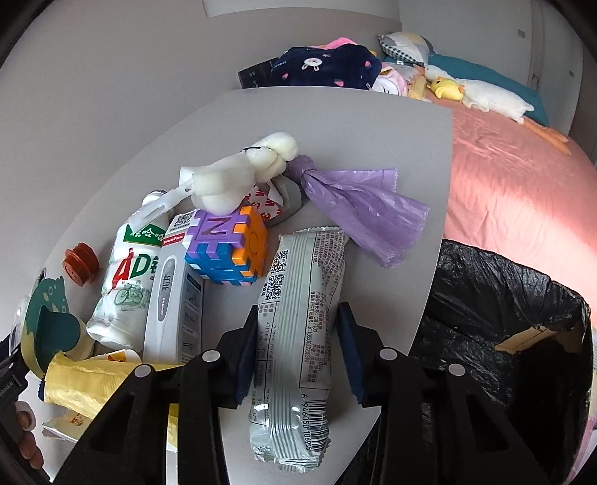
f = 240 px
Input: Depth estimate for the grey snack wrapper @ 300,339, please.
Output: 9.1 centimetres
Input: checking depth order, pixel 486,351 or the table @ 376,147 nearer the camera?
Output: the table @ 376,147
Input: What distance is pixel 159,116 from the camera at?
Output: 36.2 centimetres
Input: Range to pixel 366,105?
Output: 28.9 centimetres
